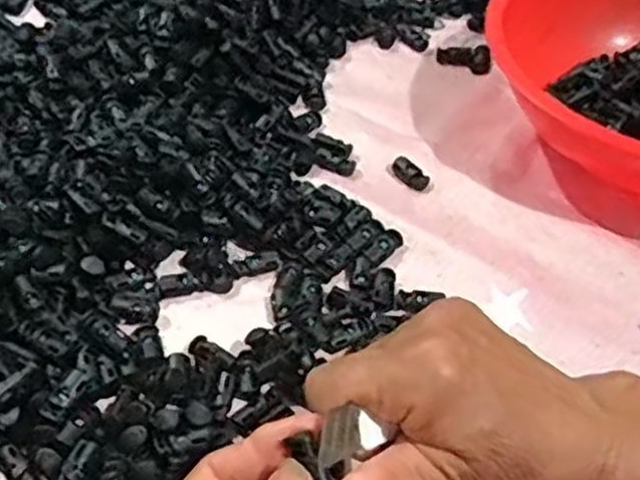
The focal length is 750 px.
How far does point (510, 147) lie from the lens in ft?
1.719

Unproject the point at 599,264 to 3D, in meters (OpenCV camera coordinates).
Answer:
(0.165, 0.015, 0.445)

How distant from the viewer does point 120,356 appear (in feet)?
1.276

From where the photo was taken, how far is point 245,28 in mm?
540

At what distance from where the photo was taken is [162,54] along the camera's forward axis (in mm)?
521

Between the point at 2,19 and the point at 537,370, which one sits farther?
the point at 2,19

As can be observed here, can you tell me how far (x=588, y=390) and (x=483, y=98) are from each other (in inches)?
12.34

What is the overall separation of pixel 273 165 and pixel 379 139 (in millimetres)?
84

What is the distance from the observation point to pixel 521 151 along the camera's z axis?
0.516 meters

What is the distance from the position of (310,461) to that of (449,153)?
1.043ft

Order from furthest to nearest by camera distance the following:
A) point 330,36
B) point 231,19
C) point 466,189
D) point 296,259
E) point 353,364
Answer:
point 330,36
point 231,19
point 466,189
point 296,259
point 353,364

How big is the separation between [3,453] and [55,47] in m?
0.315

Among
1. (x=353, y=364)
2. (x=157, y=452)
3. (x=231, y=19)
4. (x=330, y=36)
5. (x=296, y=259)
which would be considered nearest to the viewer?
(x=353, y=364)

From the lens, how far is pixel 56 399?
1.151 ft

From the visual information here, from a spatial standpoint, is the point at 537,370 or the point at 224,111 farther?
the point at 224,111

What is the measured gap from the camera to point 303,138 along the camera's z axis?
51.6cm

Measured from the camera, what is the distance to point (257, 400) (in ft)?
1.240

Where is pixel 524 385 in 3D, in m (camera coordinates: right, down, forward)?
(0.076, 0.054, 0.273)

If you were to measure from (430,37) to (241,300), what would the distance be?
294 mm

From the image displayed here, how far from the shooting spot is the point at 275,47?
555mm

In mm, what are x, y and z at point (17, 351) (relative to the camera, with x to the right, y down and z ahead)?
(-153, 57, 370)

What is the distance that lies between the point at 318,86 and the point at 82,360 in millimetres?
283

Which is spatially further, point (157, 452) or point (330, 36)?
point (330, 36)
